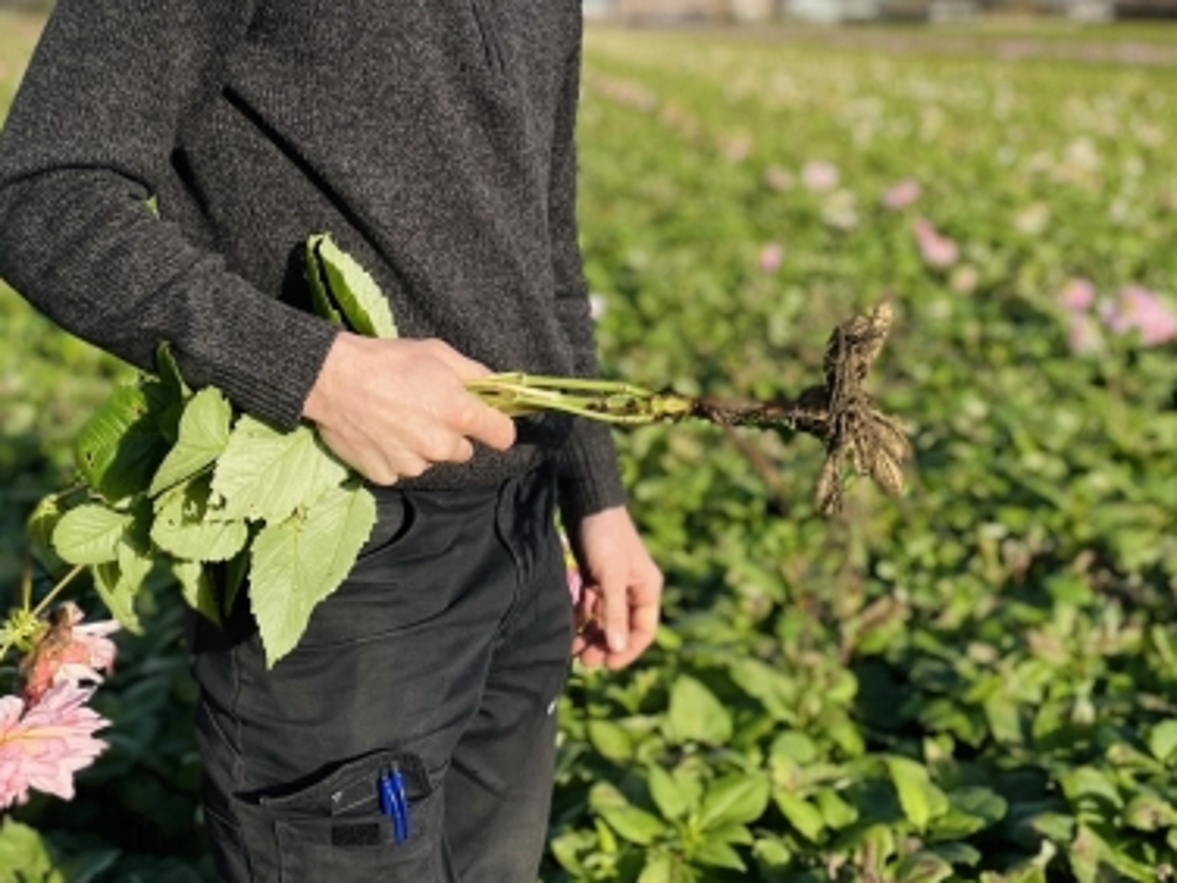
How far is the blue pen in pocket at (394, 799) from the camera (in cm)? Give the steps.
Opposite edges: (388, 767), (401, 844)
Actual size ~ 8.1 cm
Size in the image = sqrt((401 - 388)**2 + (844 - 767)**2) = 78 px
Focal length ~ 1570 px
Distance = focal length * actual size / size in the image = 1570 * 8.1 / 78 = 163.0 cm
